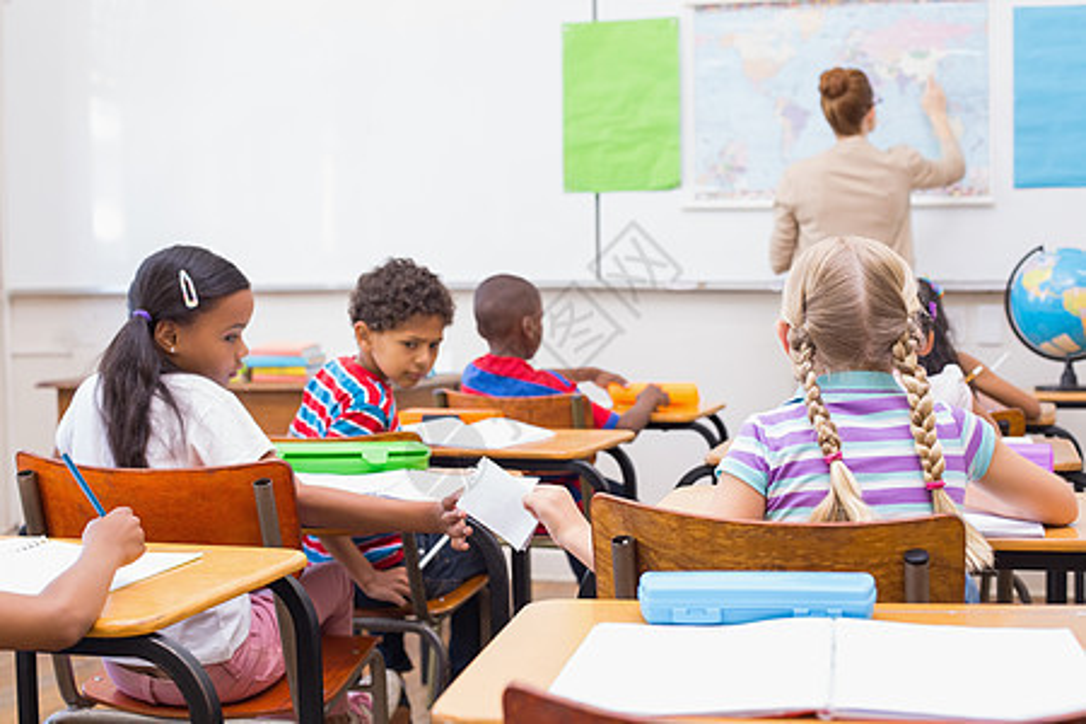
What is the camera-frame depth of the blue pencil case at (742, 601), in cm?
110.9
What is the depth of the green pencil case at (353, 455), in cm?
212.9
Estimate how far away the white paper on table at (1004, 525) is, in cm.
172.0
